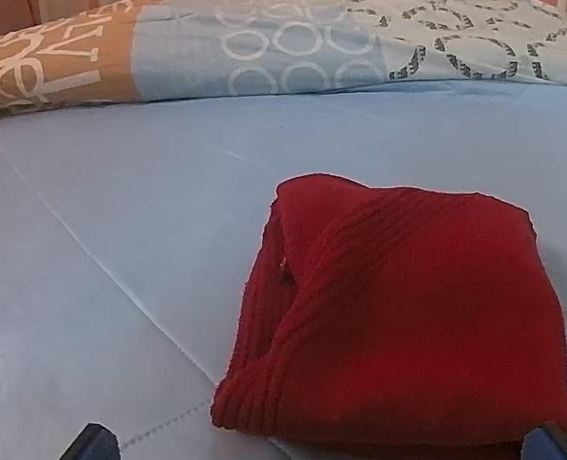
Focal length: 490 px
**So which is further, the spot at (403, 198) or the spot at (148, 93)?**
the spot at (148, 93)

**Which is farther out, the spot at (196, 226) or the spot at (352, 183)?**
the spot at (196, 226)

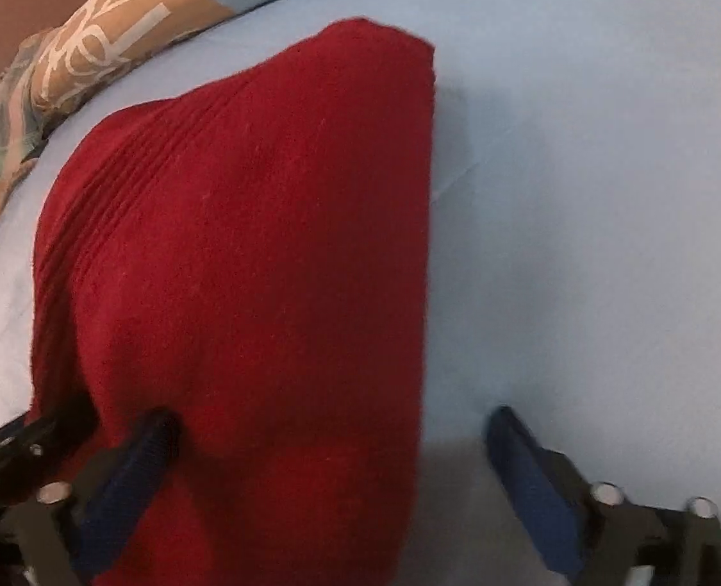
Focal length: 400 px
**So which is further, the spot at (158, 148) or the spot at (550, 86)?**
the spot at (550, 86)

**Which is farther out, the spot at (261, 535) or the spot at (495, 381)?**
the spot at (495, 381)

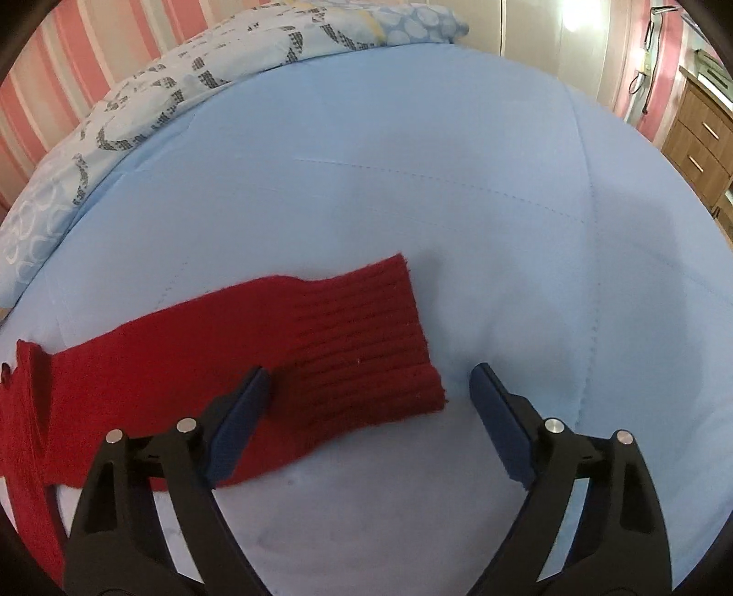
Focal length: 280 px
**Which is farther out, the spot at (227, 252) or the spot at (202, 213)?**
the spot at (202, 213)

